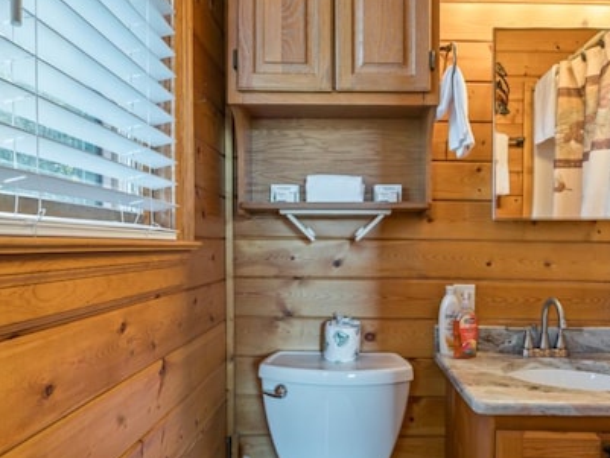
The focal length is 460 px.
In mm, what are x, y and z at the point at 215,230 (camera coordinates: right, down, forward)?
(-276, 7, 1503)

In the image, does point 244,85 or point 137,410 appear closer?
point 137,410

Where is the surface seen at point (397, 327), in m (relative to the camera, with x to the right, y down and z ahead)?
(0.33, 0.35, 1.60)

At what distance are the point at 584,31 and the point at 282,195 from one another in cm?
120

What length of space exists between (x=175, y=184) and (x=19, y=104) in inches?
18.5

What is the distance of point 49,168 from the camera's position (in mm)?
763

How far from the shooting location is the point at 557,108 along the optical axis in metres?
1.54

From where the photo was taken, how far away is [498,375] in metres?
1.27

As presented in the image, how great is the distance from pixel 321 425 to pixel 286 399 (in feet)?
0.43

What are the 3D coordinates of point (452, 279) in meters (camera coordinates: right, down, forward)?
(0.53, 0.18, 1.59)

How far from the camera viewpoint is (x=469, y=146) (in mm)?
1386

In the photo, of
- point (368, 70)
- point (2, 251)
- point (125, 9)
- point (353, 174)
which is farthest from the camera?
point (353, 174)

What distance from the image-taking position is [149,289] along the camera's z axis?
1005 mm

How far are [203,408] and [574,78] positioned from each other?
1631mm

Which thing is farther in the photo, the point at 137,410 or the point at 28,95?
the point at 137,410

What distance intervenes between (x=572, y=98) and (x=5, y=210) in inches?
65.3

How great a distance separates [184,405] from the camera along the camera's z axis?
3.95 ft

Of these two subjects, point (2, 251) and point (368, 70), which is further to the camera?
point (368, 70)

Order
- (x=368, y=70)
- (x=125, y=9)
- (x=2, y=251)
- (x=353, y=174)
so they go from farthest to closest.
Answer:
(x=353, y=174) > (x=368, y=70) > (x=125, y=9) > (x=2, y=251)

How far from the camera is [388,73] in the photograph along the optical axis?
4.44 feet

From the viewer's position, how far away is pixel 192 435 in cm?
126

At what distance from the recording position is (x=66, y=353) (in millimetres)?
720

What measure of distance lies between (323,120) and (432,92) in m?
0.41
